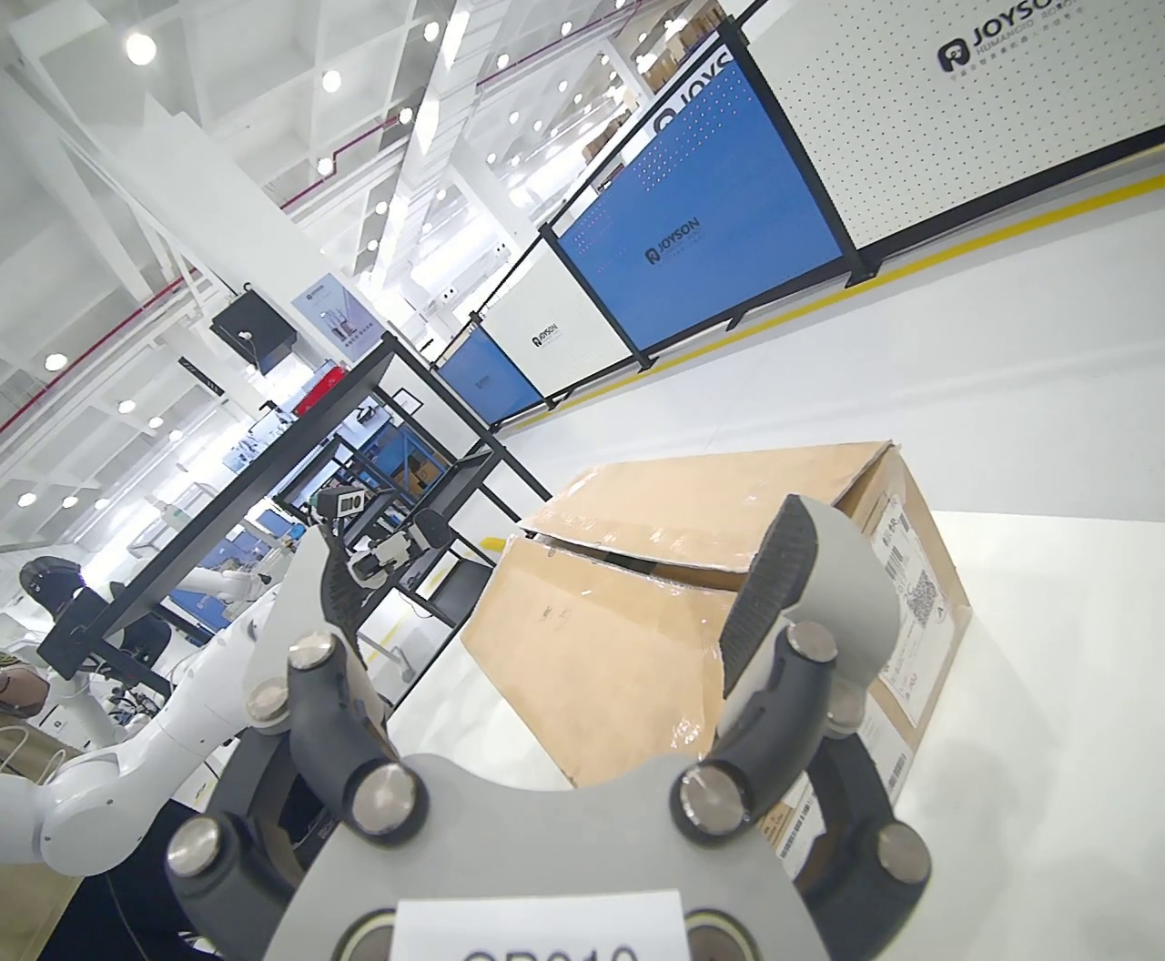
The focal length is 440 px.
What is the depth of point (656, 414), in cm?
248.1
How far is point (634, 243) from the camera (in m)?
2.51
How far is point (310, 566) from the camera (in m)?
0.10
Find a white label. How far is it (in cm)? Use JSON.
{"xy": [604, 925], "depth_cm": 5.0}
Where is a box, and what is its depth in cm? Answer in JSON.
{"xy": [596, 622], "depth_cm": 28.3}
